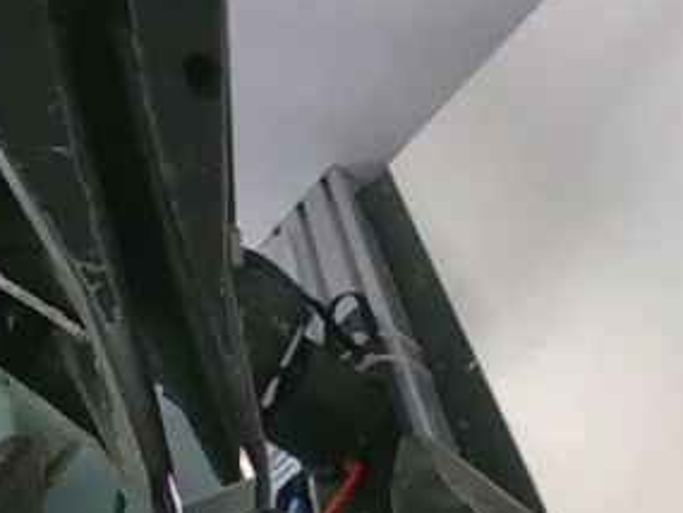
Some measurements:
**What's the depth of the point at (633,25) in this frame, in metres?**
Around 0.64 metres

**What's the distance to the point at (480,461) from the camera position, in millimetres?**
Around 518 millimetres

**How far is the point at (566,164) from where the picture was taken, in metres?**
Around 0.61 metres

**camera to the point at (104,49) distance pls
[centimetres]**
Around 20 centimetres

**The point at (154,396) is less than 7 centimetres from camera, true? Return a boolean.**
False

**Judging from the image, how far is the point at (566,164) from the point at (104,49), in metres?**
Around 0.44 metres

